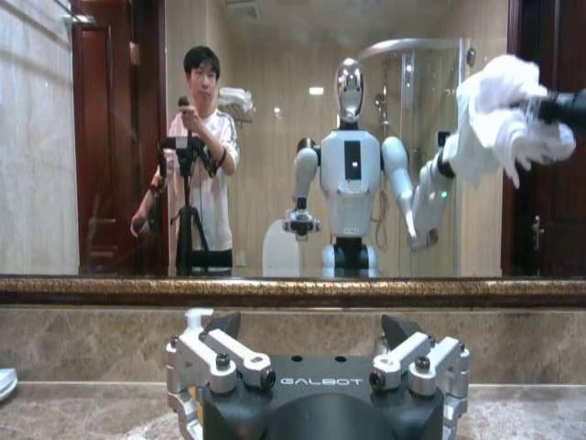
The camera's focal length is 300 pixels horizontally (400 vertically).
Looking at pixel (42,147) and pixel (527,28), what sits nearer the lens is pixel (42,147).
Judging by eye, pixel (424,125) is 252cm from the camera.
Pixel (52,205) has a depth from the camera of 115cm.
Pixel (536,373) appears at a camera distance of 66cm.
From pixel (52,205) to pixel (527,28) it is 254cm.
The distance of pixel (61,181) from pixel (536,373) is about 163cm.
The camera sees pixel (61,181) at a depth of 119cm.
